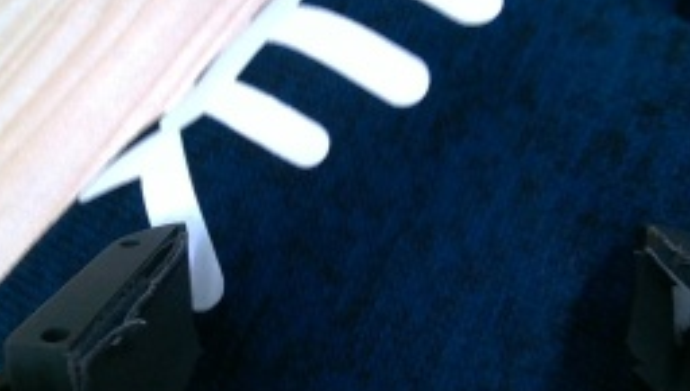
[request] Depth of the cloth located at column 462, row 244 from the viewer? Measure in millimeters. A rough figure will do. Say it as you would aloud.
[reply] one hundred three millimetres
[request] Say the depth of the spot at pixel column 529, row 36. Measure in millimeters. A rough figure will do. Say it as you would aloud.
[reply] one hundred twenty-eight millimetres
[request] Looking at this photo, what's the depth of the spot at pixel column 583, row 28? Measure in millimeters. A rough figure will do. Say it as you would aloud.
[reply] one hundred twenty-nine millimetres
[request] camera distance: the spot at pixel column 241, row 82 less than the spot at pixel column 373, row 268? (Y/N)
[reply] N
